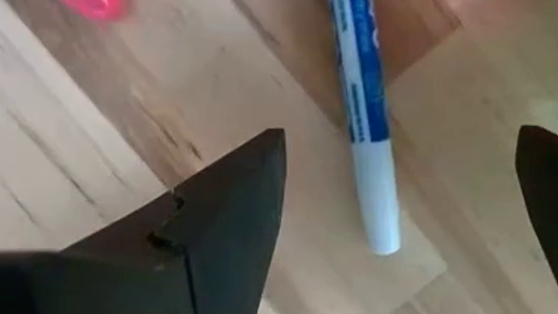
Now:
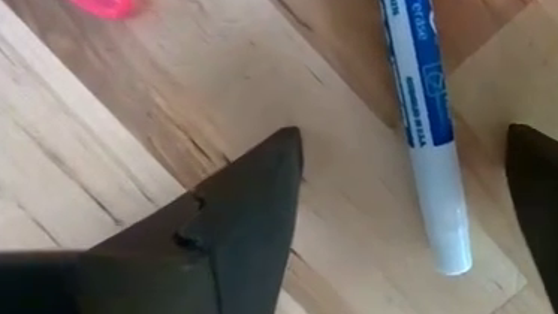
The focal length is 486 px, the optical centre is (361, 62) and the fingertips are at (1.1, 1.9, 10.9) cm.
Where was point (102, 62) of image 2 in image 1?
[88, 57]
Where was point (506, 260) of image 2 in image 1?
[427, 246]
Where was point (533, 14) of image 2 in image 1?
[461, 37]
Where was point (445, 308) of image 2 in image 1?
[376, 289]
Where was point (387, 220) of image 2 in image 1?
[331, 207]
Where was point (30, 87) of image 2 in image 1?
[21, 76]
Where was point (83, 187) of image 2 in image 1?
[60, 168]
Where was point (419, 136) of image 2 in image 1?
[359, 133]
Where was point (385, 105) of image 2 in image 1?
[332, 106]
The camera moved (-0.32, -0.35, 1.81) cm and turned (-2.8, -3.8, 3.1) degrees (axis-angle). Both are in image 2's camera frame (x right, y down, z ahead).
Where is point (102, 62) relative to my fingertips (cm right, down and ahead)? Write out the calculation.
Match in image 1: (88, 57)
Lens distortion: small
Corrected for the turn = (88, 57) rotated by (2.8, 3.8, -3.1) degrees = (128, 47)
Parallax in x = 128 - 102 = 26 px
Pixels from centre = 128 - 361 = -233 px
Depth = (focal length * move right - pixels from centre * move ahead) / parallax = (486 * (-0.32) - (-233) * 1.81) / 26 = (-155.52 - (-421.73)) / 26 = 266.21 / 26 = 10.2 cm
Right of the camera = (x - centre x) * depth / focal length = (102 - 361) * 10.2 / 486 = -5.4 cm
Down from the camera = (y - centre y) * depth / focal length = (62 - 62) * 10.2 / 486 = 0.0 cm
Offset = (right, down, depth) - fingertips = (-5.4, 0.0, 10.2) - (1.1, 1.9, 10.9) = (-6.5, -1.9, -0.7) cm
Between the fingers? no
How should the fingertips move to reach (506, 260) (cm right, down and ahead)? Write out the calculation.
Match in image 1: (427, 246)
Lens distortion: small
Corrected for the turn = (427, 246) rotated by (2.8, 3.8, -3.1) degrees = (468, 217)
Parallax in y = 217 - 260 = -43 px
Pixels from centre = 217 - 62 = 155 px
Depth = (focal length * move down - pixels from centre * move ahead) / parallax = (486 * (-0.35) - 155 * 1.81) / (-43) = (-170.1 - 280.55) / (-43) = -450.65 / (-43) = 10.5 cm
Right of the camera = (x - centre x) * depth / focal length = (506 - 361) * 10.5 / 486 = 3.1 cm
Down from the camera = (y - centre y) * depth / focal length = (260 - 62) * 10.5 / 486 = 4.3 cm
Offset = (right, down, depth) - fingertips = (3.1, 4.3, 10.5) - (1.1, 1.9, 10.9) = (2.0, 2.4, -0.4) cm
Between the fingers? no
